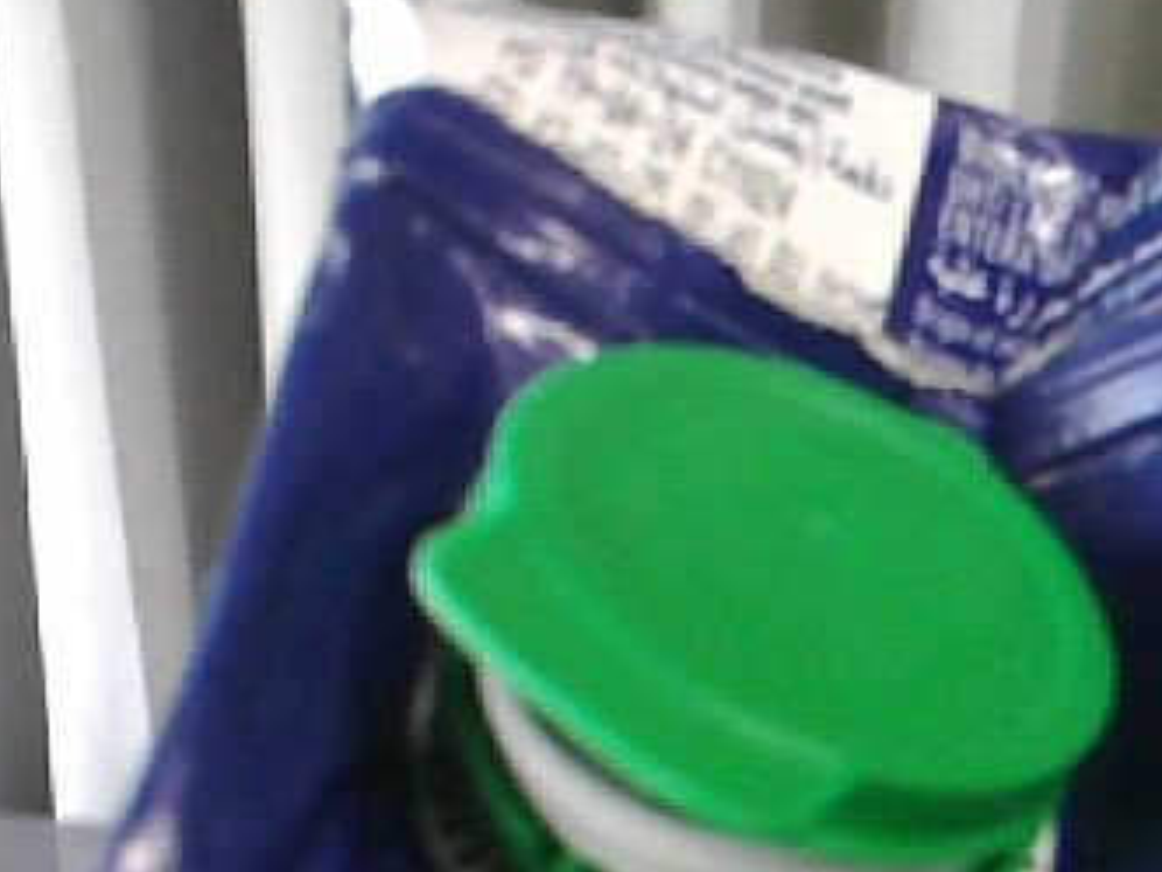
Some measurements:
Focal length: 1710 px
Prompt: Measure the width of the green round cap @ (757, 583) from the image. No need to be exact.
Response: Approximately 3cm

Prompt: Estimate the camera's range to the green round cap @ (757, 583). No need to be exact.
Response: Approximately 7cm

